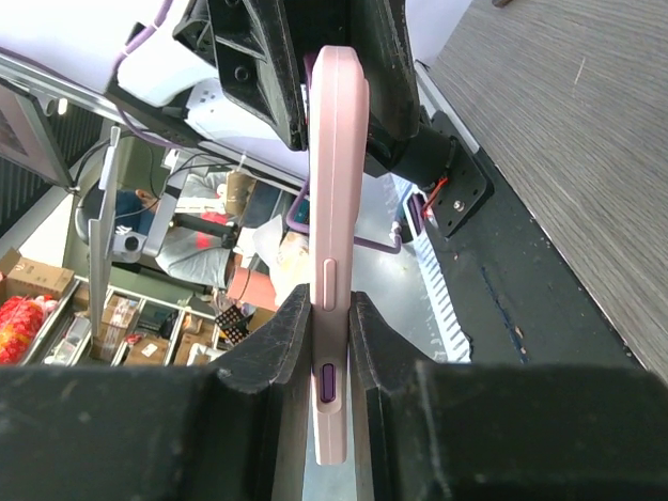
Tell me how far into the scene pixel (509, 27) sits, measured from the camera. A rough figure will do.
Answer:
roughly 455 millimeters
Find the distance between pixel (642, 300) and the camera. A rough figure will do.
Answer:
roughly 225 millimeters
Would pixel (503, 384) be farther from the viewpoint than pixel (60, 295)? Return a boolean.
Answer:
false
